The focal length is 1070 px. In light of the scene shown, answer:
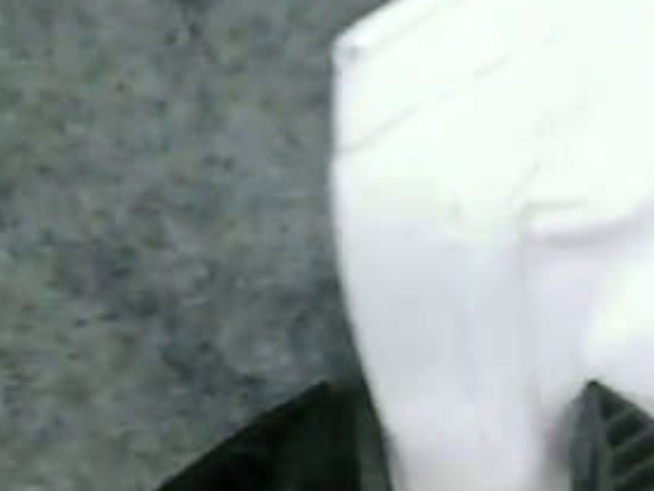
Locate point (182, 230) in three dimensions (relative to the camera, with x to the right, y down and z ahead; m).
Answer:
(-0.015, -0.002, 0.114)

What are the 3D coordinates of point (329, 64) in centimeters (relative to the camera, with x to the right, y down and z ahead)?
(0.0, -1.8, 10.5)

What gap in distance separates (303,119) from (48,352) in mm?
40

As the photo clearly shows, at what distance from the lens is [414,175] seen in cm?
10.9

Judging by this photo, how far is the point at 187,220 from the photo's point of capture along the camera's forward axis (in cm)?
11.4

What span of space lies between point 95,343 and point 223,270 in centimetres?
1.7

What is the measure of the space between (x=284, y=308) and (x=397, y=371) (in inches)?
0.56

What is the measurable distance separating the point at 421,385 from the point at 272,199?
27 millimetres

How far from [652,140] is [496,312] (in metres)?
0.02

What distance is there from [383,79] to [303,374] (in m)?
0.04

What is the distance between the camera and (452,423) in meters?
0.12

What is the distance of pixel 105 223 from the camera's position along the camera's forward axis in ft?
0.38

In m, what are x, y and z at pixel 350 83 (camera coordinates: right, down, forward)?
(0.002, -0.016, 0.106)

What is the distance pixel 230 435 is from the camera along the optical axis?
0.383ft

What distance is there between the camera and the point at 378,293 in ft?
0.38

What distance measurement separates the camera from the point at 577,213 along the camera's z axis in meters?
0.11

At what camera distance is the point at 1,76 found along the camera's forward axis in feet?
0.36

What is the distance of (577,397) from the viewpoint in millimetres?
116
